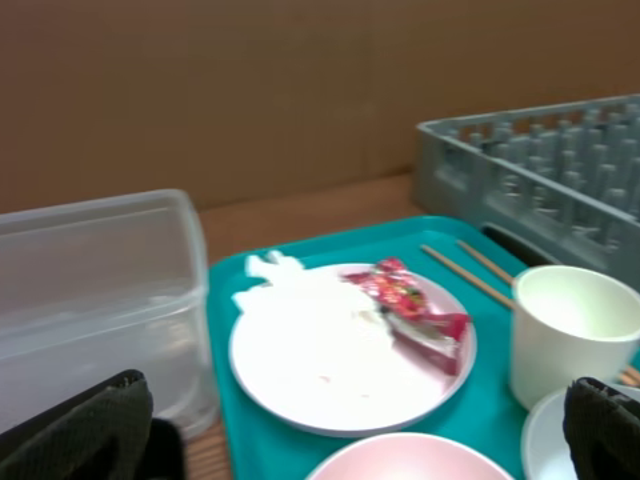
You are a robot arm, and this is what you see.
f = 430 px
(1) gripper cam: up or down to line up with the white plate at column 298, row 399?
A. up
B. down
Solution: B. down
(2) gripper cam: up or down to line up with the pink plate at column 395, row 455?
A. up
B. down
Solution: B. down
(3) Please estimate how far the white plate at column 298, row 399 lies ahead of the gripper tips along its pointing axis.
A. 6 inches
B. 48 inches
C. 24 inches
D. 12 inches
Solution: A. 6 inches
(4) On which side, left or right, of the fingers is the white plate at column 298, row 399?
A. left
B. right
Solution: A. left
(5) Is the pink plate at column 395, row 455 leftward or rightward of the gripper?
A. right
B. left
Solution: A. right
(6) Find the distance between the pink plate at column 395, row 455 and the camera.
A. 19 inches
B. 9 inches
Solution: B. 9 inches
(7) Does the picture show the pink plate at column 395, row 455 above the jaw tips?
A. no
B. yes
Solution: A. no
